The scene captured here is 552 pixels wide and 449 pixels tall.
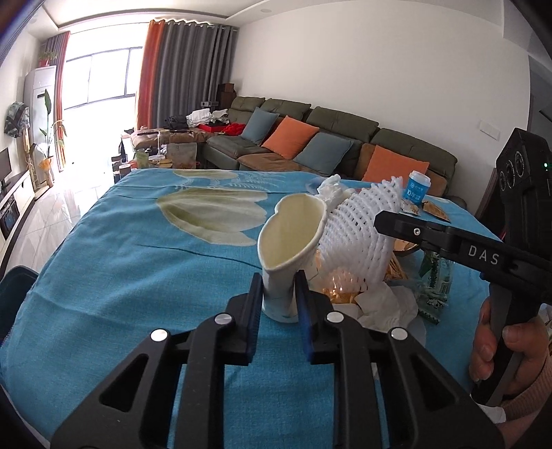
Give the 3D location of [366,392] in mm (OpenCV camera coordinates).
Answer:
(25, 47, 42)

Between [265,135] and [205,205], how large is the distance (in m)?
2.01

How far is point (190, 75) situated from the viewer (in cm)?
269.9

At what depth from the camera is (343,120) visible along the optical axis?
5.498 ft

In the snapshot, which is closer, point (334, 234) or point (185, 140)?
point (334, 234)

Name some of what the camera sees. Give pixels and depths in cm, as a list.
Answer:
- green plastic wrapper (434, 286): 16.4 cm
- blue tablecloth (137, 262): 16.8 cm
- squashed white paper cup (289, 238): 13.3 cm

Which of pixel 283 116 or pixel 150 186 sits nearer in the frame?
pixel 150 186

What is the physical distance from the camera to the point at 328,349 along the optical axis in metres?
0.07

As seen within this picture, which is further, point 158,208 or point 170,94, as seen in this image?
point 170,94

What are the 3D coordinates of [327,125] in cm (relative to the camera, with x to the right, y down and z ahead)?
(44.8, -88.9, 176.8)

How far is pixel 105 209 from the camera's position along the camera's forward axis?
0.22 metres

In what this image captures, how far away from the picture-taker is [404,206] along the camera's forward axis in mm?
395

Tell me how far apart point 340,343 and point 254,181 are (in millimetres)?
338

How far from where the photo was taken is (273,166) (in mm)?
1510

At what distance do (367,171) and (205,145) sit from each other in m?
1.71

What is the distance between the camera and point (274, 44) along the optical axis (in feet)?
7.21

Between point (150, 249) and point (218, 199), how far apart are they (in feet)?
0.43

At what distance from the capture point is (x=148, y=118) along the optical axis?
8.652ft
